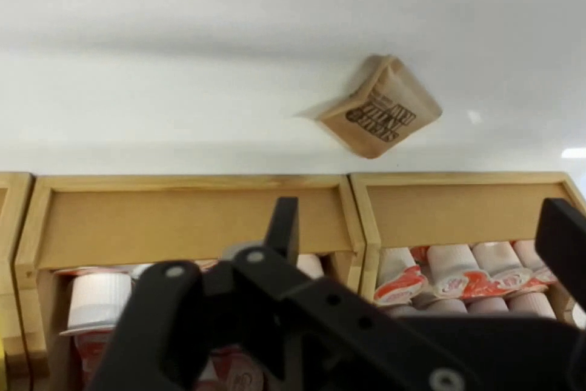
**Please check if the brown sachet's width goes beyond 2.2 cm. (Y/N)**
Y

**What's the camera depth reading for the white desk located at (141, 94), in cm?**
about 19.7 cm

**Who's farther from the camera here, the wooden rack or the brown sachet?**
the wooden rack

